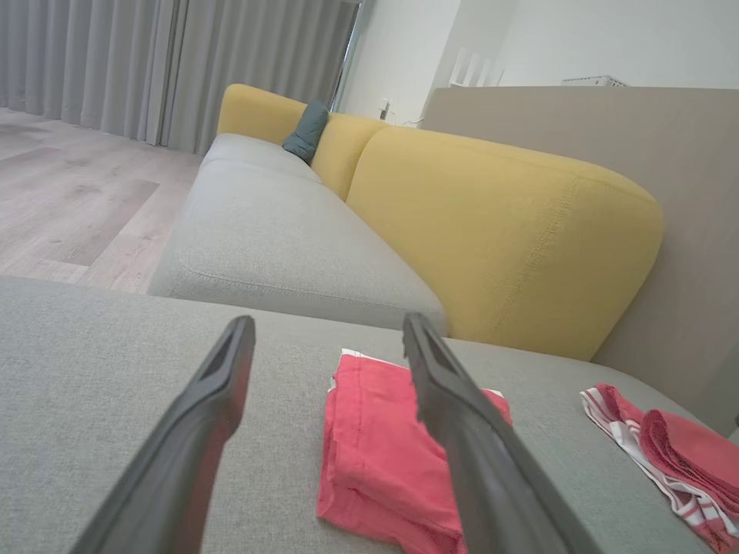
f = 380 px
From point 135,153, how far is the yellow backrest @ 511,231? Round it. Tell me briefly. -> Looks like 2.8 metres.
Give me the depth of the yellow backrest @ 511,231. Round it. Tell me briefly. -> 0.7 metres or so.
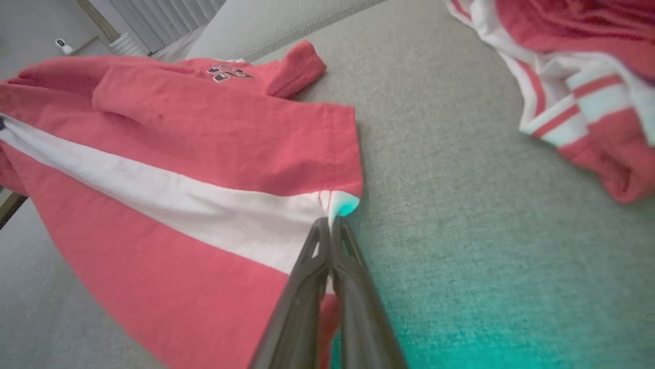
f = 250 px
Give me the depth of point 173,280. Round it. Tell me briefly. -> 0.1 metres or so.
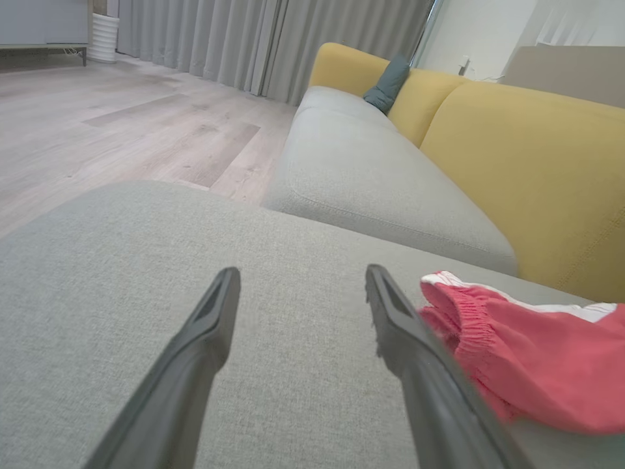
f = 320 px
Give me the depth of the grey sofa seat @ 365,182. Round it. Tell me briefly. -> 0.7 metres or so.
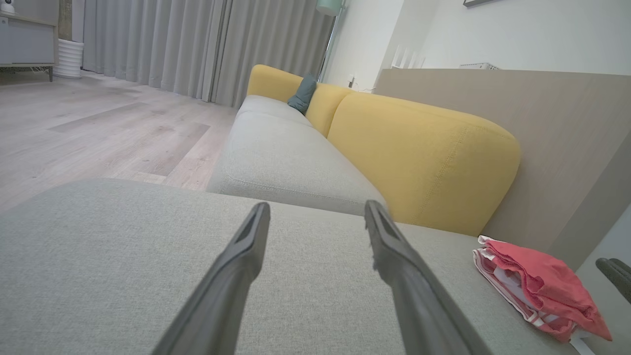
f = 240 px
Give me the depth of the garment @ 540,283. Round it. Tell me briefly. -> 0.3 metres or so.
